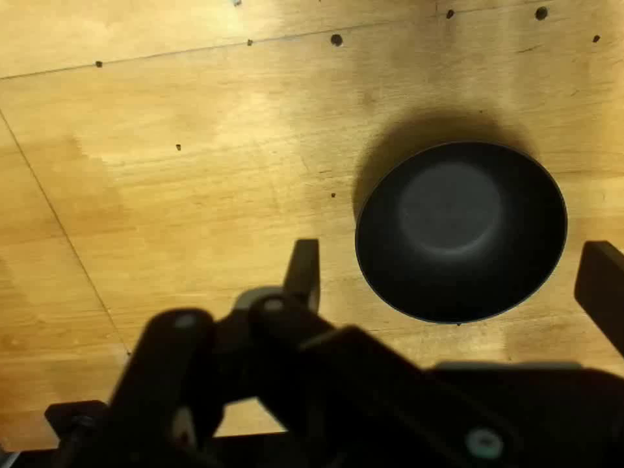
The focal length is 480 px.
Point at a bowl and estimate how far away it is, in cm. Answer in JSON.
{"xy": [461, 227], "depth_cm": 44.5}
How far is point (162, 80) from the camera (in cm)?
39.2
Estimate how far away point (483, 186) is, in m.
0.425
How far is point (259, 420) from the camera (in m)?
0.572
